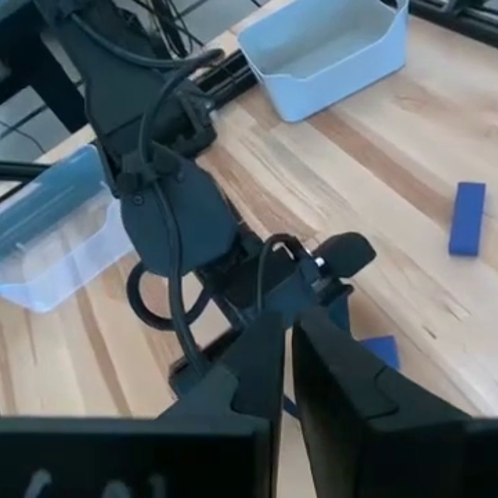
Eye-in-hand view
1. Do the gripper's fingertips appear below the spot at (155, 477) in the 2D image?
No.
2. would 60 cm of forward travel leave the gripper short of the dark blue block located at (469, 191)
no
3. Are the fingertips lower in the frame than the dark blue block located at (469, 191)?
Yes.
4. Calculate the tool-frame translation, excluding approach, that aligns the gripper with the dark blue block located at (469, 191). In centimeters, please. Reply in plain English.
It's 20.4 cm to the right and 4.1 cm down in the gripper's frame.
